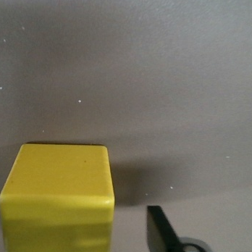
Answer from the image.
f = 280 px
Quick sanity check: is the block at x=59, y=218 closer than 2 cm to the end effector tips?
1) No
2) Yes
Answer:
1
